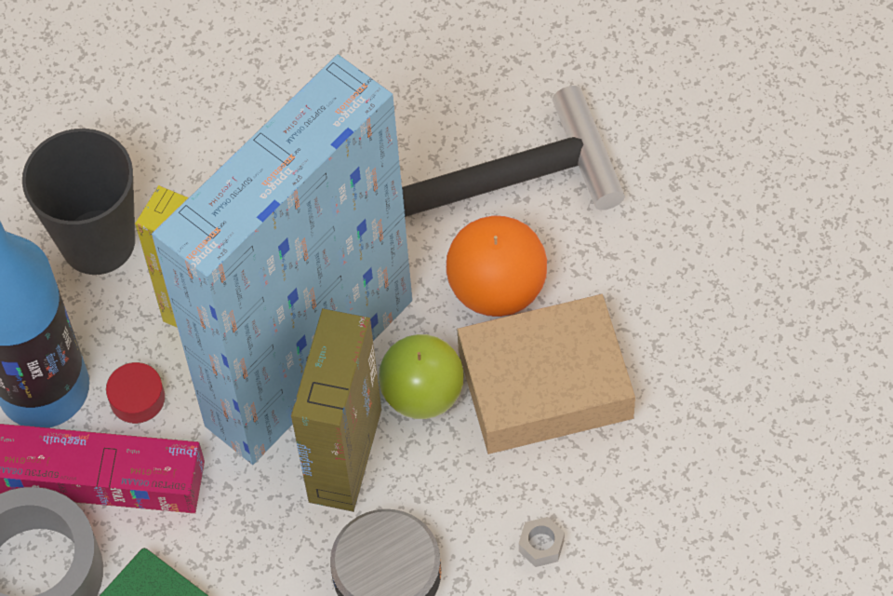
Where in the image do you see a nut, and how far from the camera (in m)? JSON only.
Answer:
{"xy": [544, 529], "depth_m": 2.018}

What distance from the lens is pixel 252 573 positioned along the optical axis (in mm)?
2020

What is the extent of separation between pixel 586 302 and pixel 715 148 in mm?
207

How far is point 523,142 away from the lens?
219.4 centimetres

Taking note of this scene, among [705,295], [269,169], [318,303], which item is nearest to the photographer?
[269,169]

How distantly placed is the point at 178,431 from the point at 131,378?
0.186 feet

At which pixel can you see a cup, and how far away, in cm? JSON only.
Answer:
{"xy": [81, 192], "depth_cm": 214.9}

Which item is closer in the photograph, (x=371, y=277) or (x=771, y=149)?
(x=371, y=277)

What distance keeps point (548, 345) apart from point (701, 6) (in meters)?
0.38

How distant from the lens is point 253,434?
202.3 centimetres

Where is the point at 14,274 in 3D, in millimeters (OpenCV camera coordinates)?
(-318, -17, 1899)

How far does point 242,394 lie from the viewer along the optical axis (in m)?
1.96

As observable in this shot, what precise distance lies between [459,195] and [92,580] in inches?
17.54

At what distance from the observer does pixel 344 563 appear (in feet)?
6.51

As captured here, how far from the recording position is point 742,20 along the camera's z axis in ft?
7.37

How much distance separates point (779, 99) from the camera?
2206 millimetres

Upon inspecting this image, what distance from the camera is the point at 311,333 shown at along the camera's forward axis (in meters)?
1.99

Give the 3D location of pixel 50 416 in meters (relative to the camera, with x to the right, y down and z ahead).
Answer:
(-0.317, 0.095, 2.068)

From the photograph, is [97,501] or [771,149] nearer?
[97,501]
